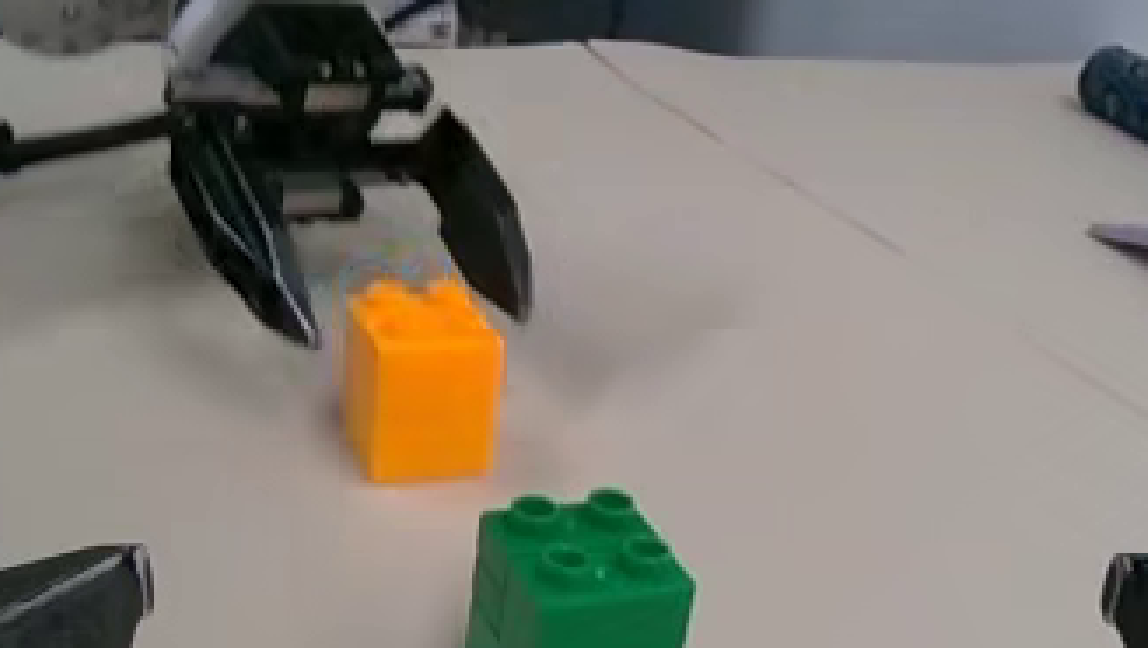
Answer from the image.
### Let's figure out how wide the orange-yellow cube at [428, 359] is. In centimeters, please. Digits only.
3.9

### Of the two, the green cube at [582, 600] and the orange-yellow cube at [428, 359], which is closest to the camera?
green cube

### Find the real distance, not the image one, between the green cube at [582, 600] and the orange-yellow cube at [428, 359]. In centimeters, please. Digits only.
10.0

